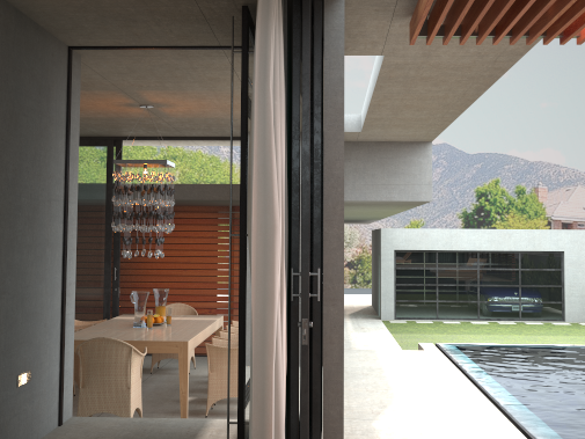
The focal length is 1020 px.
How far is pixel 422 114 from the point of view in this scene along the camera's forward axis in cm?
1229

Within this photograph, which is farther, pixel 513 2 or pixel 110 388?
pixel 110 388

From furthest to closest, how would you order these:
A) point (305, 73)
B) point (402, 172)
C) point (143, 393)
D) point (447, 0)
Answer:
point (402, 172) > point (143, 393) > point (305, 73) > point (447, 0)

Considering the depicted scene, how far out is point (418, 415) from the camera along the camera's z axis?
10.5 meters

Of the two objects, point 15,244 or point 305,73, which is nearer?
point 305,73

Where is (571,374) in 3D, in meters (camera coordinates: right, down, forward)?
(3.71, 2.05, 13.84)

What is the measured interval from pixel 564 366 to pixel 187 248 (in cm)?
735

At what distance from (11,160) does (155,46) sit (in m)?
1.83

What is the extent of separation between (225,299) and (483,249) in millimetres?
14321

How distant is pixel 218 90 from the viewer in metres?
10.4

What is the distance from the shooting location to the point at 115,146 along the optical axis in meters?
15.3

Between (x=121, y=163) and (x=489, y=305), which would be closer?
(x=121, y=163)

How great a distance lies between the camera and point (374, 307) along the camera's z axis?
35.8 metres

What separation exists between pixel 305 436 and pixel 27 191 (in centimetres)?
258

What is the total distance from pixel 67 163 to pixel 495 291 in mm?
24925

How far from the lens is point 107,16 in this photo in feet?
22.7

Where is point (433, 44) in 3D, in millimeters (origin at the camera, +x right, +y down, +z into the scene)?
(1094, -1355, 7865)

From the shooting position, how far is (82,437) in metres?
7.54

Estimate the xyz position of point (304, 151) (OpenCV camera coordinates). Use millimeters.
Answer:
(68, -402, 5986)

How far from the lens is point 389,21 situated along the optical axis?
702cm

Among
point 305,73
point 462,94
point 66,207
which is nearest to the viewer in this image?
point 305,73

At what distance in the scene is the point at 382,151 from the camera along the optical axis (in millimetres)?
15809

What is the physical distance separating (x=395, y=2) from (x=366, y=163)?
369 inches
